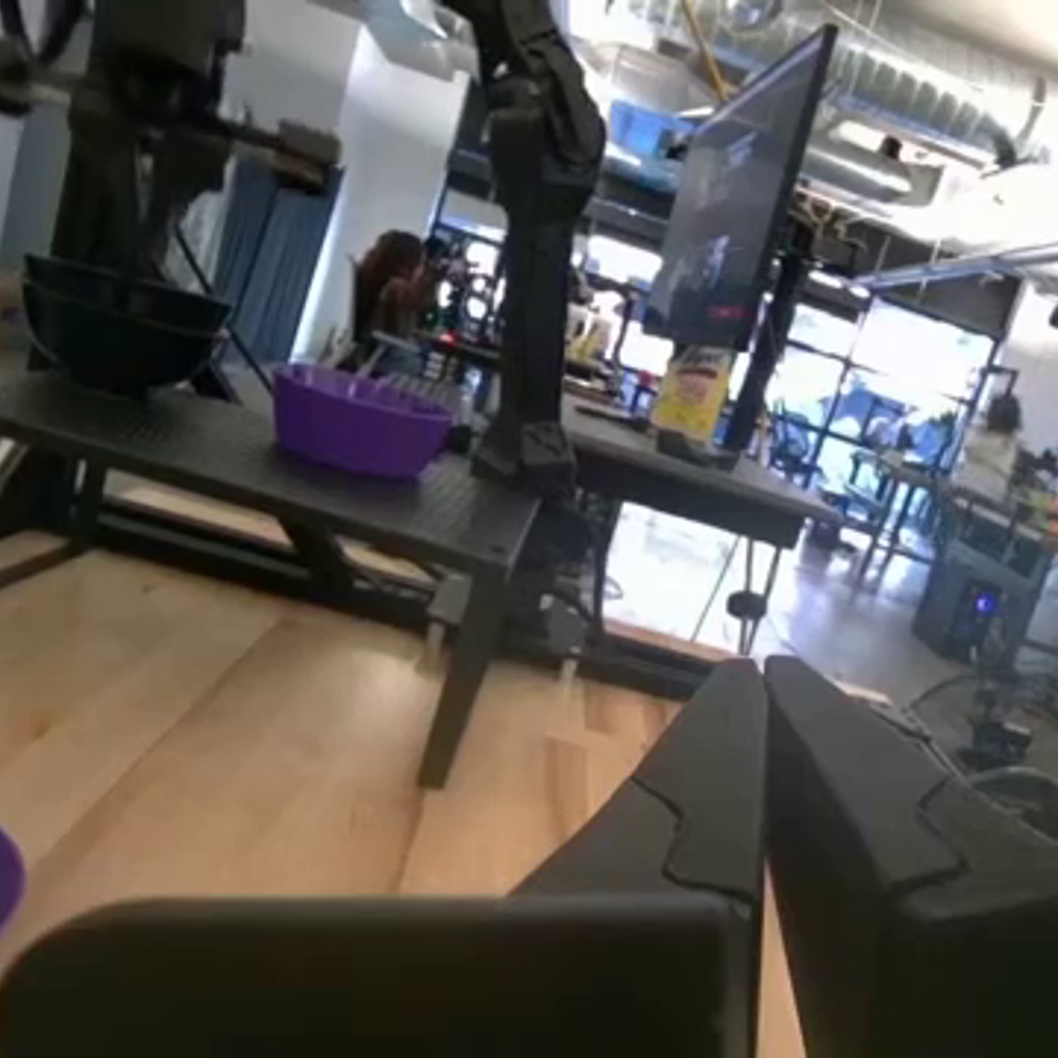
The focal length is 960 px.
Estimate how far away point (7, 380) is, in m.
0.541
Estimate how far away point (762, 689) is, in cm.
9.6
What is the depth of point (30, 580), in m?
0.627
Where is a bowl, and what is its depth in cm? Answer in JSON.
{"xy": [360, 424], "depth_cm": 57.7}
